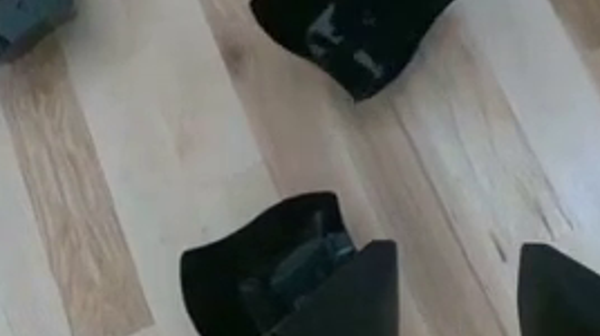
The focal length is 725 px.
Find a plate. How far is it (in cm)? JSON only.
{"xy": [260, 274], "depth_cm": 36.3}
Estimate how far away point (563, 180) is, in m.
0.365
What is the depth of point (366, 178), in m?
0.381
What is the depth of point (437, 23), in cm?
39.2
